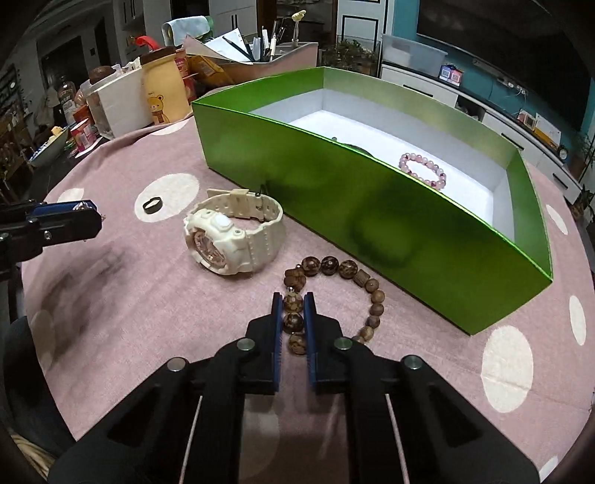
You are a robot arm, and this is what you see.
Relative to the camera, is the spot at pixel (428, 259) nearer than the spot at pixel (345, 106)?
(1) No (2) Yes
(2)
Please tell me the depth of the spot at pixel (361, 104) as seen from the camera.
(1) 25.7 cm (2) 51.5 cm
(1)
distance camera the spot at pixel (469, 110)
(1) 31.5 cm (2) 214.0 cm (3) 59.7 cm (4) 113.0 cm
(4)
